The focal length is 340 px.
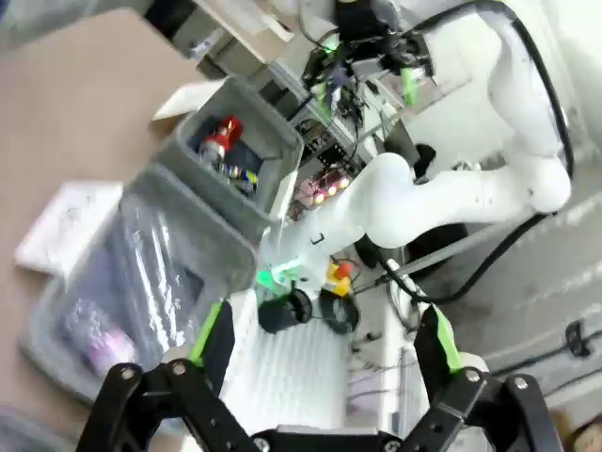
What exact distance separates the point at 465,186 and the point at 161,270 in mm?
547

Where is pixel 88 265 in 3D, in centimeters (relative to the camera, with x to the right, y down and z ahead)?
(-26.8, 4.3, 37.3)

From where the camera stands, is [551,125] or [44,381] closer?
[44,381]

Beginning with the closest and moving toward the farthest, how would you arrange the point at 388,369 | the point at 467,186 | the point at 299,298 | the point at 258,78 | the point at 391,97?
1. the point at 467,186
2. the point at 299,298
3. the point at 388,369
4. the point at 258,78
5. the point at 391,97

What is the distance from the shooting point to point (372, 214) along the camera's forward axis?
0.648 meters

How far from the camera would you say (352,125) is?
194.3 cm

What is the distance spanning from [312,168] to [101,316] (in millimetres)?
1722

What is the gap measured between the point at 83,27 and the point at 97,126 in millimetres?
281

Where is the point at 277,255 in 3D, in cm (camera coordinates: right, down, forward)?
(-5.8, 6.0, 82.1)

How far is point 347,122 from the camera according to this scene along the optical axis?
1911 mm

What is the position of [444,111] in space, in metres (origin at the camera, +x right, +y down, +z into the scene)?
(1.229, -1.022, 2.631)

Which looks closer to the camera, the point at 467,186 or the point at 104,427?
the point at 104,427

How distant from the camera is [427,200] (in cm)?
61.3

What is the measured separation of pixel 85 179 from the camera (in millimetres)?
420

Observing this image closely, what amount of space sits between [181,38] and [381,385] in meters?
2.524

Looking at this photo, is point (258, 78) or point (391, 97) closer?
point (258, 78)

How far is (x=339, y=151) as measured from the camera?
75.01 inches

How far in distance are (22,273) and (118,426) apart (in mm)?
361

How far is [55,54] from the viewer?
439 mm

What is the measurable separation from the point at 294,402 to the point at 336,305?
12.89 inches

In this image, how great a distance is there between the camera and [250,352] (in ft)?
2.276

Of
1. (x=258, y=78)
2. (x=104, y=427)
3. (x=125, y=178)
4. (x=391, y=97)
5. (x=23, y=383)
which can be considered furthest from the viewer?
(x=391, y=97)

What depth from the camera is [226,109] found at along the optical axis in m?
0.700
